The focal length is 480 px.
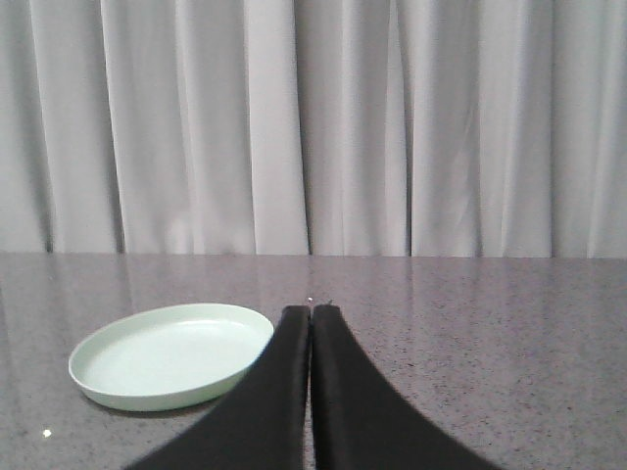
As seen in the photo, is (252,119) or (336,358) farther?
(252,119)

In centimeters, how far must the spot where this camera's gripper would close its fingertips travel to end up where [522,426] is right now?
29.8

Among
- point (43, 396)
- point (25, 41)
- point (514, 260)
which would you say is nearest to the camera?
point (43, 396)

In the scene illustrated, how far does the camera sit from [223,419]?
0.069 meters

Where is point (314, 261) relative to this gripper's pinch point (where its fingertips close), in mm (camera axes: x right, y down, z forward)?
(4, 39, 656)

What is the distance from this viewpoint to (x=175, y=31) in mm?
826

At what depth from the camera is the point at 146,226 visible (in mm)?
867

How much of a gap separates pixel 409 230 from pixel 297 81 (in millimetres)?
318

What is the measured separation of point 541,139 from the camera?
0.794 m

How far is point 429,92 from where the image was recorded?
2.574 feet

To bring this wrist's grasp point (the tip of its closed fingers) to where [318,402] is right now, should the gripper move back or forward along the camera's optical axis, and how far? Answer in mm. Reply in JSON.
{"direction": "back", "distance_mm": 33}

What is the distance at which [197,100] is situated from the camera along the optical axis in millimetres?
823

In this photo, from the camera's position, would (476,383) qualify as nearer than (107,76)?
Yes

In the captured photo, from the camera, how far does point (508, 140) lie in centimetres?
78.9

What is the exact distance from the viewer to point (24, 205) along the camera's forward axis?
2.923 feet

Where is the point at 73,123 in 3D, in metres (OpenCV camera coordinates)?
(-0.421, -0.169, 0.861)

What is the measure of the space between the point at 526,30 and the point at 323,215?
1.400 feet

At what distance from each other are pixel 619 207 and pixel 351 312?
526 millimetres

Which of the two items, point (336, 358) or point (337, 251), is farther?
point (337, 251)

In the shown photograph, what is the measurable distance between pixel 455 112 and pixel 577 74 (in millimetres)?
193

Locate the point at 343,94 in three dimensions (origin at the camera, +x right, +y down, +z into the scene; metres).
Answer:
(0.051, -0.203, 0.789)

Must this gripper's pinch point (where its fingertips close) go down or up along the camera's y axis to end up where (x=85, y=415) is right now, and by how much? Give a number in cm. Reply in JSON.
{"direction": "down", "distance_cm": 12.3}

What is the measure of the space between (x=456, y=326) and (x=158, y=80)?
0.638 metres

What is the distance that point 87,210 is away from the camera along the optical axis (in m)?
0.878

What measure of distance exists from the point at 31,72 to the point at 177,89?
269mm

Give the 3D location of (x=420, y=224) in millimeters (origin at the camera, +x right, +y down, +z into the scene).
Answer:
(186, 10, 829)

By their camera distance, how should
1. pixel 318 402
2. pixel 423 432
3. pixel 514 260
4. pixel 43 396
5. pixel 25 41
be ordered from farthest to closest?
pixel 25 41
pixel 514 260
pixel 43 396
pixel 318 402
pixel 423 432
